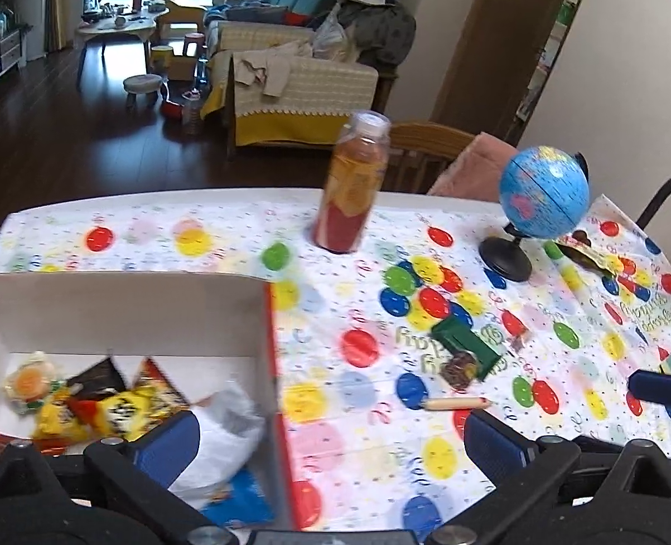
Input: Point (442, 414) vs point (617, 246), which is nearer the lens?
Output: Point (442, 414).
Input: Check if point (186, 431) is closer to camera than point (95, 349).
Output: Yep.
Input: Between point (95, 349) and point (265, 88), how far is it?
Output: About 1675 millimetres.
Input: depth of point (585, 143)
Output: About 1018 millimetres.
